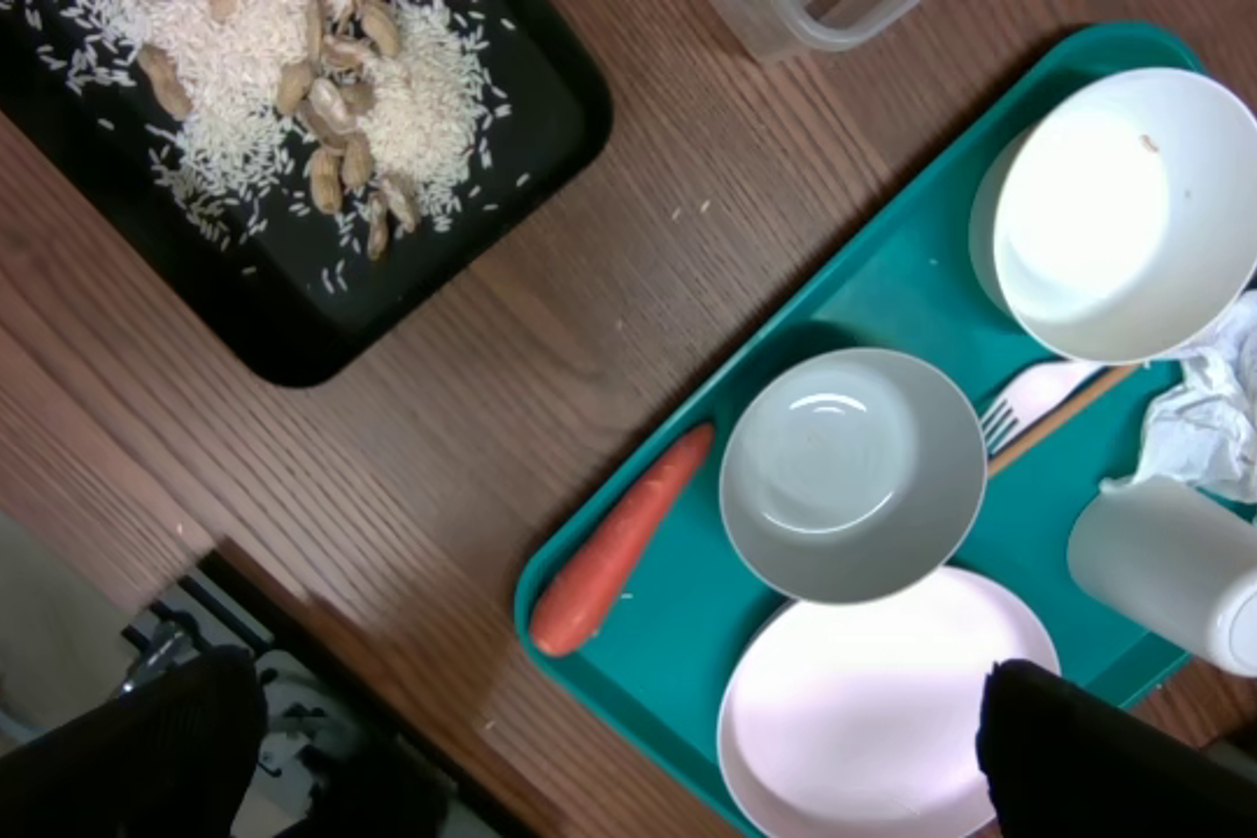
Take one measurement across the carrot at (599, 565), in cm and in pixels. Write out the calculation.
True size ≈ 12.8 cm
Opposite edges: (542, 652), (691, 429)
Size in the image = sqrt((691 - 542)^2 + (652 - 429)^2) = 268 px
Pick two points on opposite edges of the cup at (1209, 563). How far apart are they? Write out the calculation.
True size ≈ 6.5 cm
Opposite edges: (1167, 637), (1237, 517)
Size in the image = sqrt((1237 - 1167)^2 + (637 - 517)^2) = 139 px
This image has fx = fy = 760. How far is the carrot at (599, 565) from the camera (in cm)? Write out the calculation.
Distance from the camera = focal length * true size / size in the image = 760 * 12.8 / 268 = 36.3 cm
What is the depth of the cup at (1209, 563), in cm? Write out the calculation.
Distance from the camera = focal length * true size / size in the image = 760 * 6.5 / 139 = 35.5 cm
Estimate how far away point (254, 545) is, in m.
0.373
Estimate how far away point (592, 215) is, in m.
0.343
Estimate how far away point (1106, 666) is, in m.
0.424
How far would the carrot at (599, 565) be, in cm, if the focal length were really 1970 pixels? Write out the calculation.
Distance from the camera = focal length * true size / size in the image = 1970 * 12.8 / 268 = 94.1 cm
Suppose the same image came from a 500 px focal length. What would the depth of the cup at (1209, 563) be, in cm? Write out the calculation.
Distance from the camera = focal length * true size / size in the image = 500 * 6.5 / 139 = 23.4 cm
